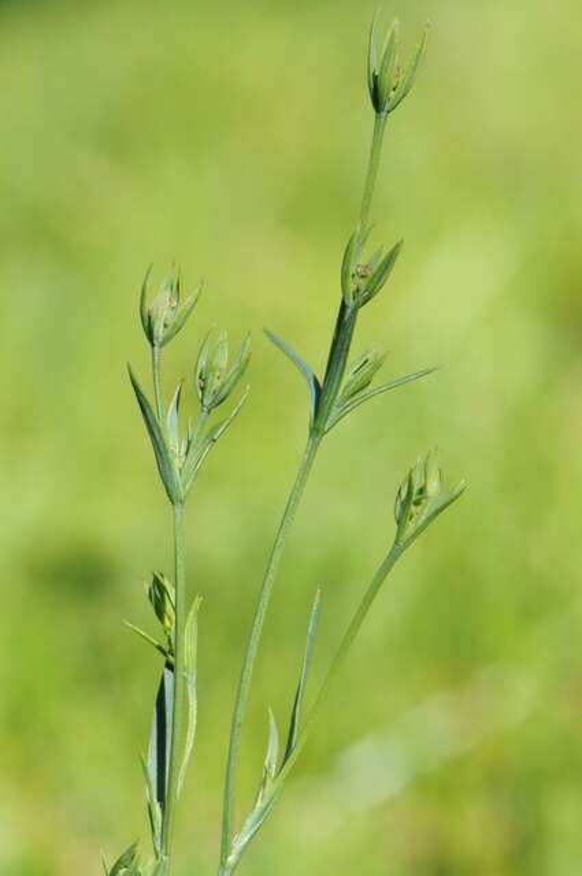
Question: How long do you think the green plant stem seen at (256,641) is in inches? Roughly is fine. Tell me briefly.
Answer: That's around 1 inch.

